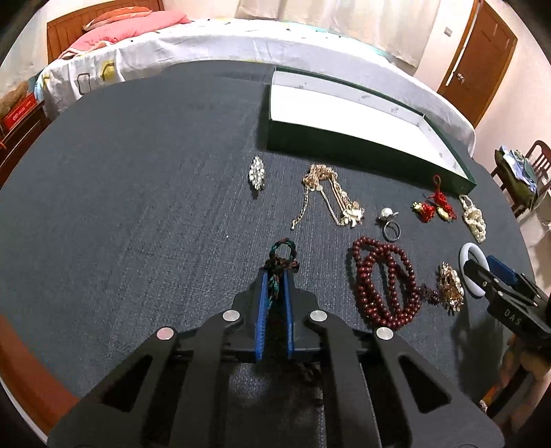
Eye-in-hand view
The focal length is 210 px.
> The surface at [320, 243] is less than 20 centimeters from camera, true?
Yes.
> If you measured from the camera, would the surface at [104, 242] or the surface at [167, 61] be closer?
surface at [104, 242]
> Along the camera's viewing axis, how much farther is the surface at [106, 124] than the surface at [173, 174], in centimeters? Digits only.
3.4
